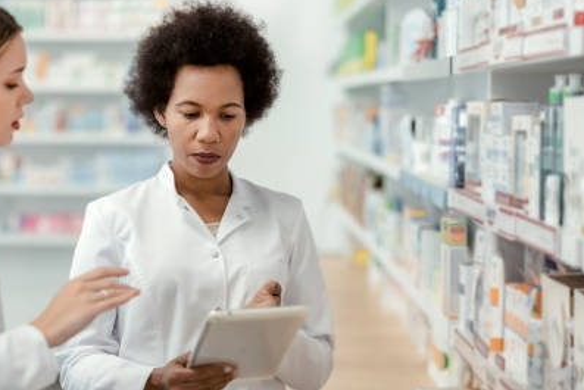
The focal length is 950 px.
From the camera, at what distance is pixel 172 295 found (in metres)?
2.03

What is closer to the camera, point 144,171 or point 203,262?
point 203,262

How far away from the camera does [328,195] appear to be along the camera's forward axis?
7.52 meters

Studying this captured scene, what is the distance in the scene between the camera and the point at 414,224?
3.61m

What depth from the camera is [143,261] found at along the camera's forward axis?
2.02m

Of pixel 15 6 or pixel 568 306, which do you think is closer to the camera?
pixel 568 306

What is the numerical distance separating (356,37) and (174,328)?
4025 mm

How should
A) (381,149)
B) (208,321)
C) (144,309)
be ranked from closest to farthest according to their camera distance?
1. (208,321)
2. (144,309)
3. (381,149)

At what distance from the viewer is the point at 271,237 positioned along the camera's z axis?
2121 millimetres

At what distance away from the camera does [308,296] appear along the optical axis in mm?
2153

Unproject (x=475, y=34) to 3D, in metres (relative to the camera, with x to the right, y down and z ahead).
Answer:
(0.49, -0.43, 2.60)

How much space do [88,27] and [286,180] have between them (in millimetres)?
1970

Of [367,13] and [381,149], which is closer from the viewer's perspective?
[381,149]

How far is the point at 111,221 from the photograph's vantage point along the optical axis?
2.07 metres

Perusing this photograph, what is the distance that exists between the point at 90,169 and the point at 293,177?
166 centimetres

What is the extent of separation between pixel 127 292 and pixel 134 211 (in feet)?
1.41

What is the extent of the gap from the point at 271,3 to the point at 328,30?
498 millimetres

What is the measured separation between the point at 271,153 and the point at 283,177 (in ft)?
0.69

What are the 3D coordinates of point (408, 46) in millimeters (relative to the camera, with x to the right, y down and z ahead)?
(418, -535, 3474)

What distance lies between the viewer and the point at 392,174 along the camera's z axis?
3789 mm

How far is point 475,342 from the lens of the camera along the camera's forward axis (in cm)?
247

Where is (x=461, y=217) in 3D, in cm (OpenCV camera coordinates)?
(53, 7, 300)

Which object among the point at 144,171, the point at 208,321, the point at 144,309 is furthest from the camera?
the point at 144,171
